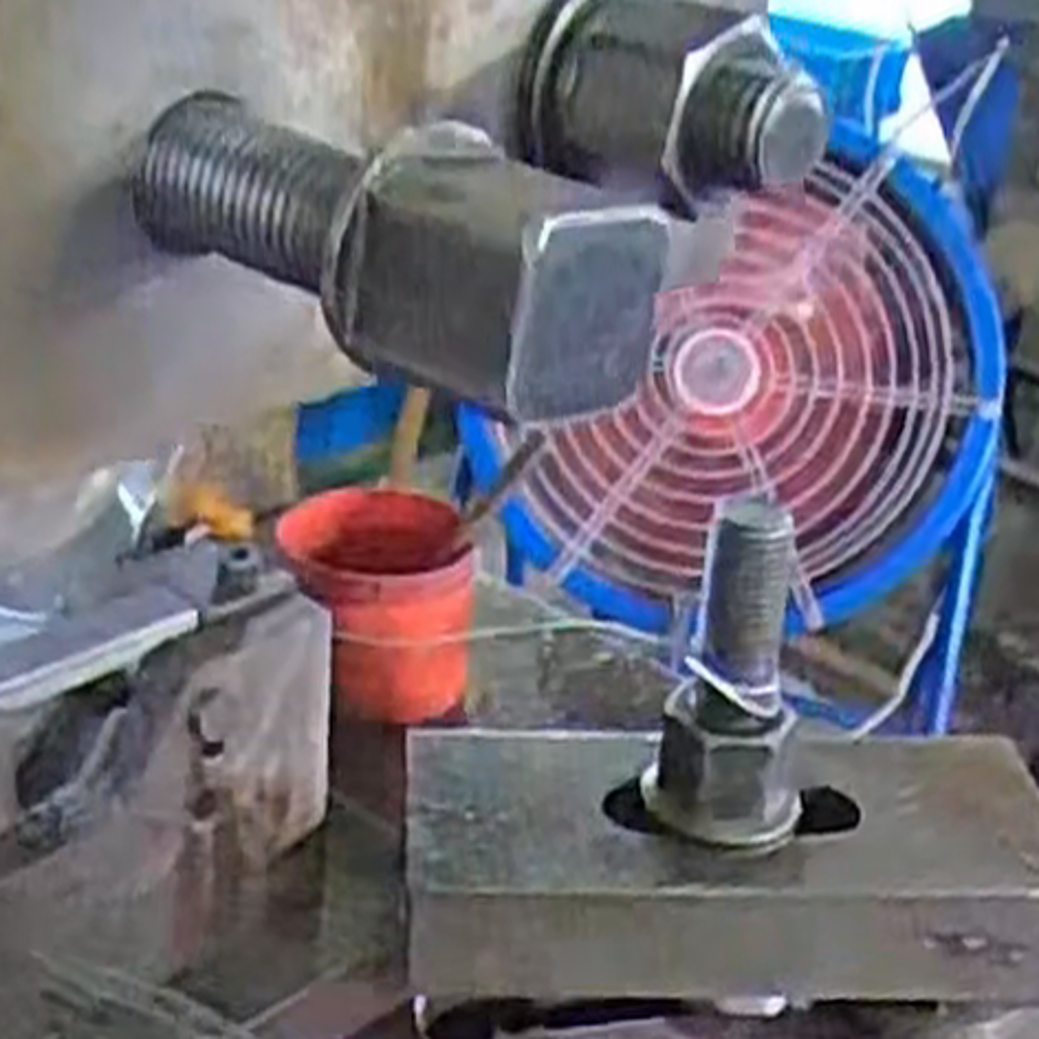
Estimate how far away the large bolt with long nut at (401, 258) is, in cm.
25.7
